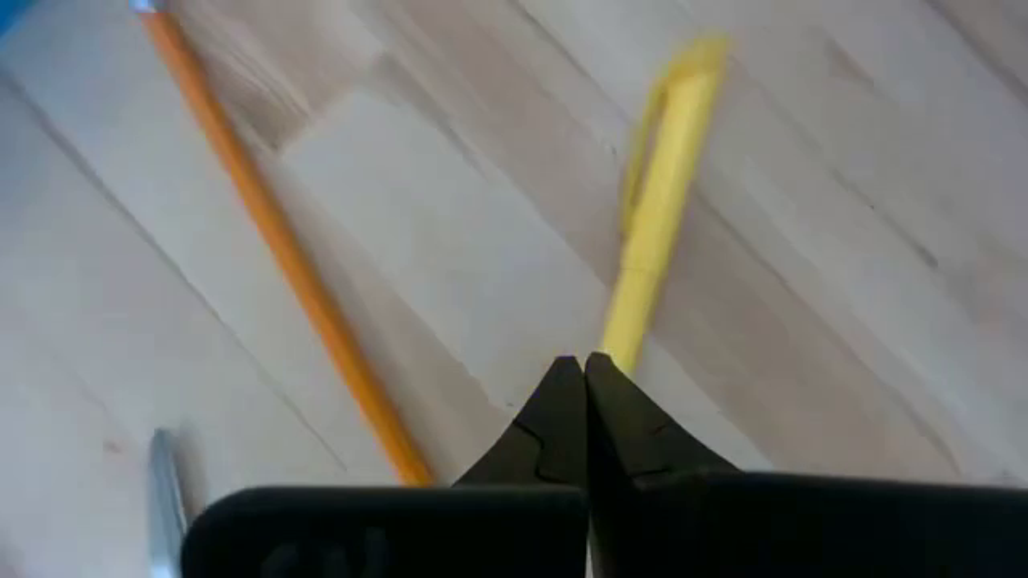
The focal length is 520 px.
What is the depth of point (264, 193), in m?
0.147
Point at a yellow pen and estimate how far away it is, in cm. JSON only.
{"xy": [659, 193], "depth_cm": 13.5}
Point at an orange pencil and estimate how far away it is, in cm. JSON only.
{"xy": [285, 241], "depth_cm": 14.6}
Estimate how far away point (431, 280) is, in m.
0.143
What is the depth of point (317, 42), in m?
0.147
